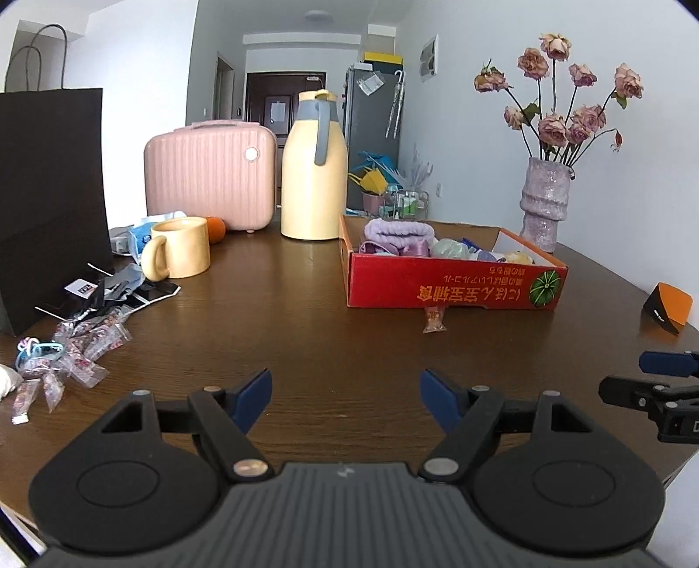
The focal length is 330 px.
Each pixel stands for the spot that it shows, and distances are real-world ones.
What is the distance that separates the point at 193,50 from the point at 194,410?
325.7 centimetres

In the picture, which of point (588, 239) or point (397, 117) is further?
point (397, 117)

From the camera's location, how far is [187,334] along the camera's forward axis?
0.328 meters

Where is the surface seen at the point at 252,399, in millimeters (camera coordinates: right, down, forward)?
(-35, 40, 112)

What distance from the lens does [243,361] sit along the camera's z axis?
0.294 metres

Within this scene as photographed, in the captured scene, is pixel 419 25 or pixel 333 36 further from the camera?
pixel 333 36

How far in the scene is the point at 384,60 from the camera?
9.064 ft

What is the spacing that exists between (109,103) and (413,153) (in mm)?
2906

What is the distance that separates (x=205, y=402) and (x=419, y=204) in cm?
232.2

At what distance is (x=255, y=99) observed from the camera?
4.183 meters

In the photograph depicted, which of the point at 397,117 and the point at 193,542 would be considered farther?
the point at 397,117

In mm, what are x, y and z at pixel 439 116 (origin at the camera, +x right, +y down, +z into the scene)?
(644, -1225, 1993)

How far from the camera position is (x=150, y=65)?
198.5cm

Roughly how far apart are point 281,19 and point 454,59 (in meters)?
2.793

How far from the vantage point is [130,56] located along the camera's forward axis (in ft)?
6.214

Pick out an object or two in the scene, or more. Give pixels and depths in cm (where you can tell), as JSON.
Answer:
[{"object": "pink case", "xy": [209, 174], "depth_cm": 61.6}, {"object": "yellow mug", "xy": [178, 249], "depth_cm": 44.0}, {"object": "red box", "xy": [453, 287], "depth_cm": 40.1}, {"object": "tall yellow jug", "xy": [314, 170], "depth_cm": 60.3}, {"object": "black paper bag", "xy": [48, 197]}]

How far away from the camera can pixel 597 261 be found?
2.445ft

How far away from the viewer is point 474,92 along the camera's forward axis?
1457mm
